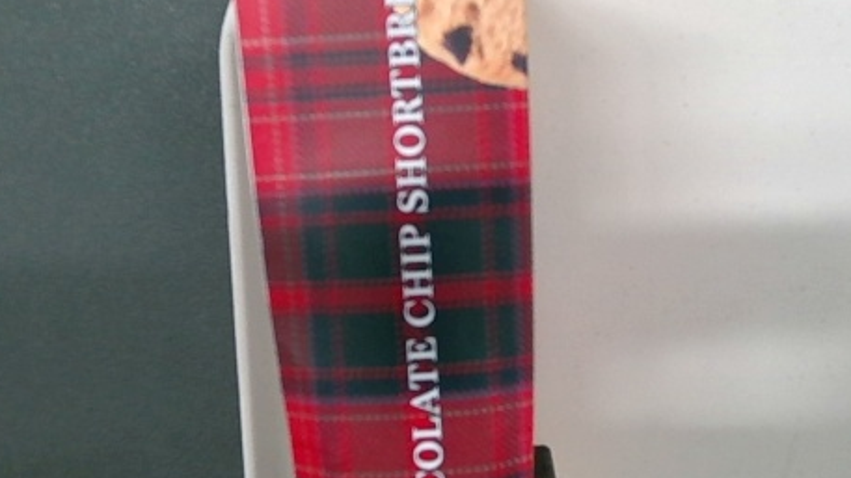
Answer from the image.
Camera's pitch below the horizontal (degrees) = 80°
